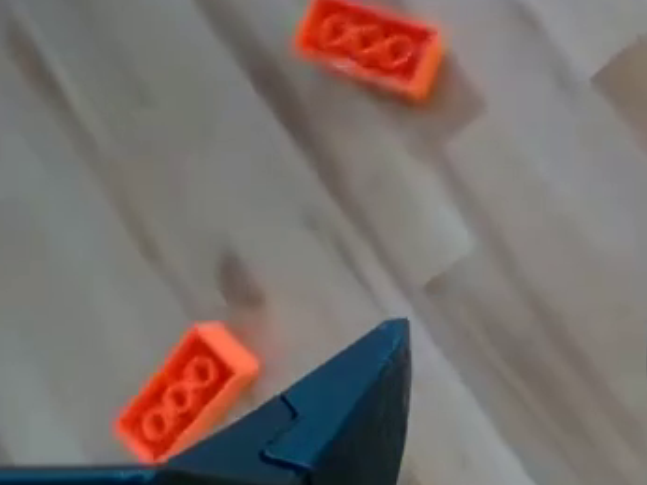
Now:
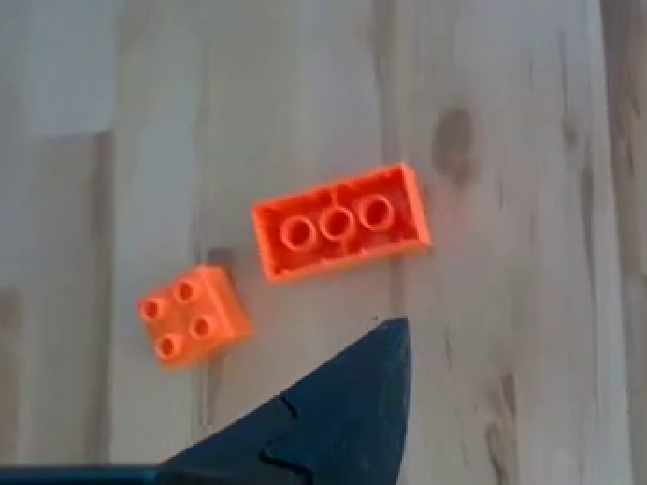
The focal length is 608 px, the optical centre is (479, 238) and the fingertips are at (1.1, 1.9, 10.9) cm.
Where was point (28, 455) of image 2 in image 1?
out of view
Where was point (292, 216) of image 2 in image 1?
[146, 414]
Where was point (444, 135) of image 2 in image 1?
[226, 279]
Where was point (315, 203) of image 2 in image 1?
[155, 394]
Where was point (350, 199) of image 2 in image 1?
[179, 372]
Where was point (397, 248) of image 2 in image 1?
[228, 387]
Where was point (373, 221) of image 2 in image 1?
[204, 378]
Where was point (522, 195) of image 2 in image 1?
[307, 291]
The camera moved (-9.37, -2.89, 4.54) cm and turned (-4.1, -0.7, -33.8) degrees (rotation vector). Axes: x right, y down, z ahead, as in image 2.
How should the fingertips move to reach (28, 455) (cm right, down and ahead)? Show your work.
Match in image 1: out of view, so can't triangulate
Estimated depth ≈ 26.2 cm
Right of the camera ≈ -19.7 cm
Down from the camera ≈ 9.5 cm
From the fingertips = (right, down, depth) − fingertips = (-19.7, 9.5, 26.2) − (1.1, 1.9, 10.9) = (-20.8, 7.6, 15.3) cm
Would the fingertips close on that exact spot? no
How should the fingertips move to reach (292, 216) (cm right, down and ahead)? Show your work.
Match in image 1: (146, 414)
Lens distortion: small
Corrected for the turn = (146, 414) rotated by (4.1, 0.7, 33.8) degrees = (129, 161)
Disparity in x = 129 − 292 = -163 px
Pixels from centre = 129 − 479 = -350 px
Depth = (focal length × move right − pixels from centre × move ahead) ÷ disparity = (608 × (-9.37) − (-350) × 4.54) ÷ (-163) = (-5696.96 − (-1589)) ÷ (-163) = -4107.96 ÷ (-163) = 25.2 cm
Right of the camera = (x − centre x) × depth ÷ focal length = (292 − 479) × 25.2 ÷ 608 = -7.8 cm
Down from the camera = (y − centre y) × depth ÷ focal length = (216 − 238) × 25.2 ÷ 608 = -0.9 cm
From the fingertips = (right, down, depth) − fingertips = (-7.8, -0.9, 25.2) − (1.1, 1.9, 10.9) = (-8.9, -2.8, 14.3) cm
Would the fingertips close on that exact spot? no
